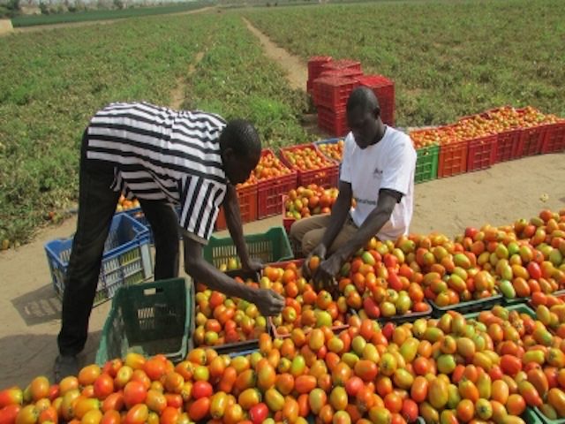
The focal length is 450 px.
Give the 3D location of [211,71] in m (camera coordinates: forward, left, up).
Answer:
(18.97, 2.98, 5.91)

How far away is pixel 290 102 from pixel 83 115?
5653mm

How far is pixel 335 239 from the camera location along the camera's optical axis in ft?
15.1

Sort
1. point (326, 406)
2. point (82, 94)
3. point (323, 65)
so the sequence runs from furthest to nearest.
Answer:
point (82, 94) → point (323, 65) → point (326, 406)

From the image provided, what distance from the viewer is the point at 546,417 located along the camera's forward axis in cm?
259

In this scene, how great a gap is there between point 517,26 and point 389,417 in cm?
3007

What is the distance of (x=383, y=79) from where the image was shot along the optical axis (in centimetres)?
1011

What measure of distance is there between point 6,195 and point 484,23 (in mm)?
31100

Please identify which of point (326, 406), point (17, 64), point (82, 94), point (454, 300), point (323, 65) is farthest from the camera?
point (17, 64)

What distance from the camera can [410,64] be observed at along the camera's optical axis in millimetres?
18266

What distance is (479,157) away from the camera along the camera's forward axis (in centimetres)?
831

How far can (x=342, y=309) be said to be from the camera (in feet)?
12.4

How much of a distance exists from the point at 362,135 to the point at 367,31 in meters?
30.0

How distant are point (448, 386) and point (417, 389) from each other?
192 mm

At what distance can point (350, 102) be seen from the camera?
402cm

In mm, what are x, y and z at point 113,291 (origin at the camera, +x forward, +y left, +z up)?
(5340, 1996, -943)

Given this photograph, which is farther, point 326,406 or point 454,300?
point 454,300

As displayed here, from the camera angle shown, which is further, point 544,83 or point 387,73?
point 387,73

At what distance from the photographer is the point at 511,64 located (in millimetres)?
16406

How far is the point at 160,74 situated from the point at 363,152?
54.0ft

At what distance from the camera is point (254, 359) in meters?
2.94

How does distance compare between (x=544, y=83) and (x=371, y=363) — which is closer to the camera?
(x=371, y=363)

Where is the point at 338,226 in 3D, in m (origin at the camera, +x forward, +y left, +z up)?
(4.58, -0.57, -0.15)
